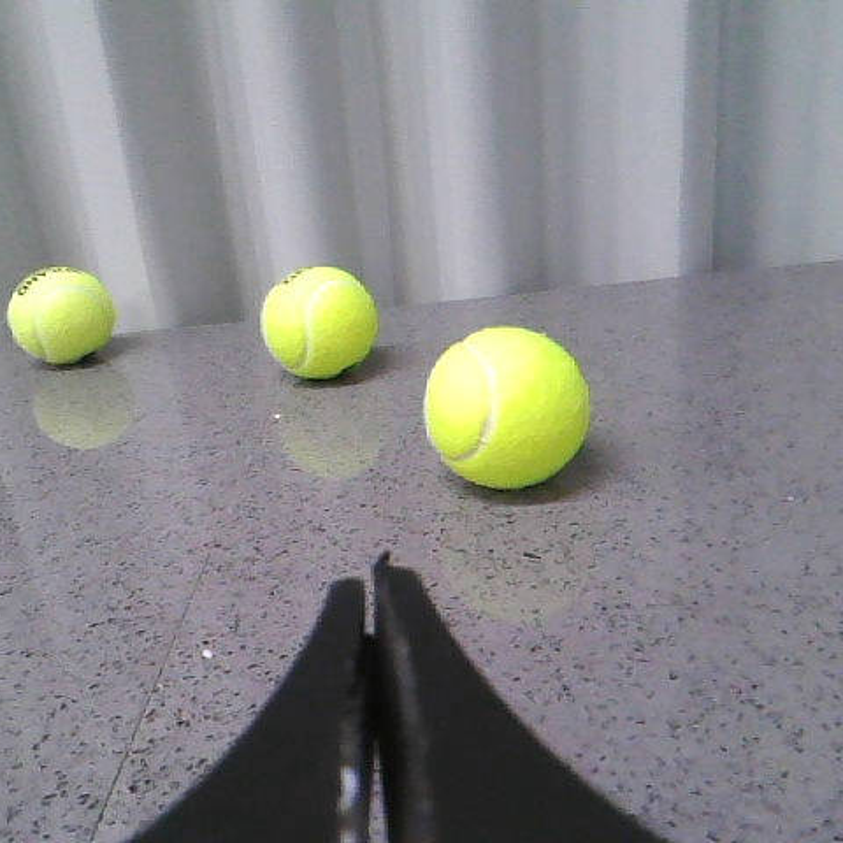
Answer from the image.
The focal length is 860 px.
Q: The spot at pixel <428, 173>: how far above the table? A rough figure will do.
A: 9 centimeters
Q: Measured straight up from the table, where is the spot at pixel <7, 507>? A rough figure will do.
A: 0 centimeters
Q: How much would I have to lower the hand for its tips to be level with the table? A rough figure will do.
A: 10 centimeters
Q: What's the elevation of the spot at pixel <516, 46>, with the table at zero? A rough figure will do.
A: 17 centimeters
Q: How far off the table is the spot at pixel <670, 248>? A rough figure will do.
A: 2 centimeters
